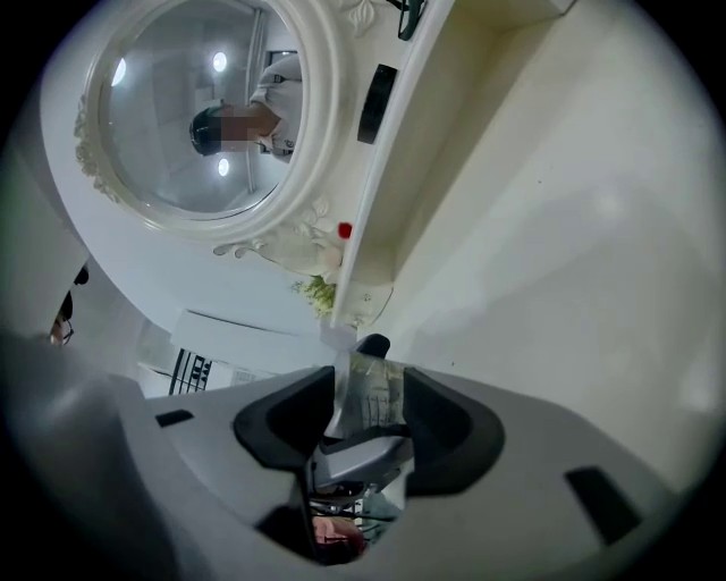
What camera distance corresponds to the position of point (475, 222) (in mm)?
118

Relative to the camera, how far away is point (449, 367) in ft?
0.40

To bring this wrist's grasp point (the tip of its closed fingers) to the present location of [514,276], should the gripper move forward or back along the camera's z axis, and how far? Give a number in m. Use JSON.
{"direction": "back", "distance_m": 0.024}

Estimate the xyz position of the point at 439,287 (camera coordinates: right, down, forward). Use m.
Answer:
(0.072, 0.001, 0.156)

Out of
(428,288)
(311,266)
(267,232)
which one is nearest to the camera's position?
(428,288)

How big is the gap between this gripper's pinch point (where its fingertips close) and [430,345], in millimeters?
84

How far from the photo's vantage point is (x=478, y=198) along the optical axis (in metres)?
0.12

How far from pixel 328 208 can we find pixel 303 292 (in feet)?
0.89

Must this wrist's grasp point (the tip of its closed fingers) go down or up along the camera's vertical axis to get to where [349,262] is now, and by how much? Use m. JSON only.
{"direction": "up", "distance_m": 0.082}

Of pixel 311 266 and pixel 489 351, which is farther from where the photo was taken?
pixel 311 266

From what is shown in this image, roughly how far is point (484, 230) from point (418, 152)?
0.15m

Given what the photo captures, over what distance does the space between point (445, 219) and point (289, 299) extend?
21.97 inches

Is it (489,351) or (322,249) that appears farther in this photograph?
(322,249)

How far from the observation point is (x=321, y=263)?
1.230ft

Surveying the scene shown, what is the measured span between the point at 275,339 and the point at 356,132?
103.8cm

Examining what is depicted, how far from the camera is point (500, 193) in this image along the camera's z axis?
0.09 m

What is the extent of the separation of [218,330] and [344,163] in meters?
1.13

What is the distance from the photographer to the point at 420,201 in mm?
222

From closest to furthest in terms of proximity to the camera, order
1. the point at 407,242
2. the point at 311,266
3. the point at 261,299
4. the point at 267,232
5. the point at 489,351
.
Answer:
1. the point at 489,351
2. the point at 407,242
3. the point at 267,232
4. the point at 311,266
5. the point at 261,299

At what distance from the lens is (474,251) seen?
118 mm

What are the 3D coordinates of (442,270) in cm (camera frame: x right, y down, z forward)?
(7.5, -1.5, 15.6)

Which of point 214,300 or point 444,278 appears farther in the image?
point 214,300

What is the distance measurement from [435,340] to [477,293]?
0.06 m

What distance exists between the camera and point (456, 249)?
0.458ft

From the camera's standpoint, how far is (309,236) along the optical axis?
1.056 ft

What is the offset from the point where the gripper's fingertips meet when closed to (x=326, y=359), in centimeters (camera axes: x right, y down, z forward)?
(-22.5, 38.1, 85.3)

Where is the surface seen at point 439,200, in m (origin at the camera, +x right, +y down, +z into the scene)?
(0.085, -0.098, 0.173)
